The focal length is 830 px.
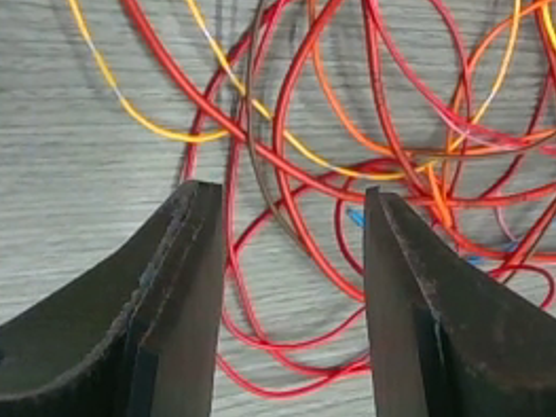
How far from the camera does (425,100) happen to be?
0.27 metres

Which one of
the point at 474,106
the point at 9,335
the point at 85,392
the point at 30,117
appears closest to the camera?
the point at 85,392

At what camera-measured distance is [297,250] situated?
267 millimetres

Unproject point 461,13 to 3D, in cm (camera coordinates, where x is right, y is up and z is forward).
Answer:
(6.2, 6.5, 27.2)

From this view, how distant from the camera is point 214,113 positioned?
231mm

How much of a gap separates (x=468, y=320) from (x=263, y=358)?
0.624 feet

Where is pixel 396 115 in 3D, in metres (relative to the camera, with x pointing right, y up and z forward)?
(0.039, 0.031, 0.270)

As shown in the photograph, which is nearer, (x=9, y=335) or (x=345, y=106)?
(x=9, y=335)

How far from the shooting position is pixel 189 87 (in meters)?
0.23

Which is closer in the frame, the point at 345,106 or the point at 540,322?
the point at 540,322

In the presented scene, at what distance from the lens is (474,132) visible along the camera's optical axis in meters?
0.28

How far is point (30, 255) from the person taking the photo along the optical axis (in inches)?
8.81

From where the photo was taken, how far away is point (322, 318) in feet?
0.92

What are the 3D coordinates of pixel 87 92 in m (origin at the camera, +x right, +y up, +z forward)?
(-0.050, 0.031, 0.218)

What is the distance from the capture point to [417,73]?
0.27m

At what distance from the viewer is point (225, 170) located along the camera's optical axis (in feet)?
0.81

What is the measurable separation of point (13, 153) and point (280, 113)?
7.3 cm

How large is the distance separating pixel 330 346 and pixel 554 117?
0.12 metres

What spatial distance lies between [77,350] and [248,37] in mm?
168

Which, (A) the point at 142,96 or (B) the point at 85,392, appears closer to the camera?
(B) the point at 85,392

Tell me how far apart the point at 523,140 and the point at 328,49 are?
86mm

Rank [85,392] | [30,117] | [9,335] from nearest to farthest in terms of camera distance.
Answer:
[85,392]
[9,335]
[30,117]

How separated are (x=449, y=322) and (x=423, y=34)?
0.20 m
